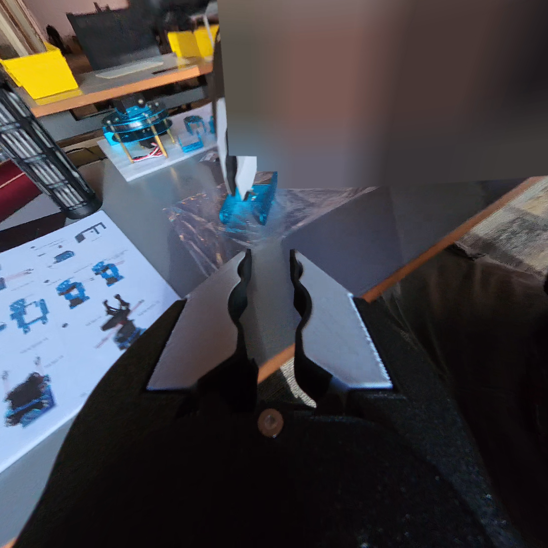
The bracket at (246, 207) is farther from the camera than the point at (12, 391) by 14 centimeters.
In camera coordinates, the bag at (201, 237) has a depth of 30 centimeters.
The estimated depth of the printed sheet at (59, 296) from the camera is 26 centimeters.
